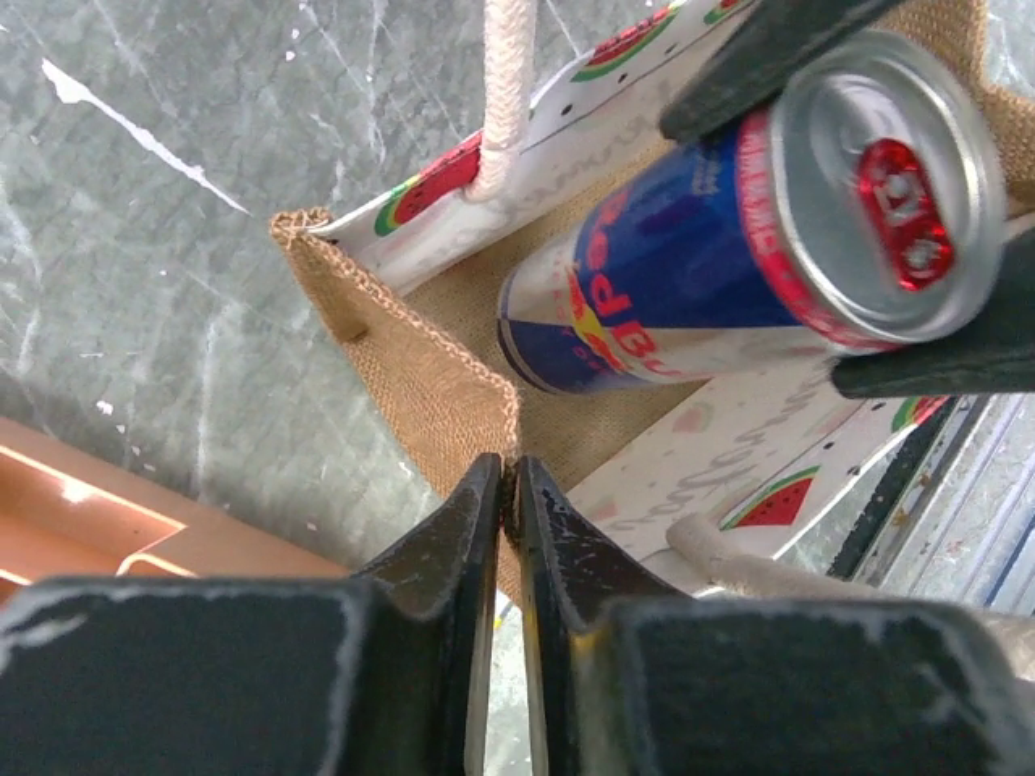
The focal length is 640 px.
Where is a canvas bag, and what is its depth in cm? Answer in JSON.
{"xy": [426, 354], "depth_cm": 16.3}
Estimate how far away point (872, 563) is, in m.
0.34
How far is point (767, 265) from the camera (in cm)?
9.9
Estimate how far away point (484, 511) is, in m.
0.12
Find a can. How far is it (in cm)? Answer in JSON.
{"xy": [828, 227], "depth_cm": 9.7}
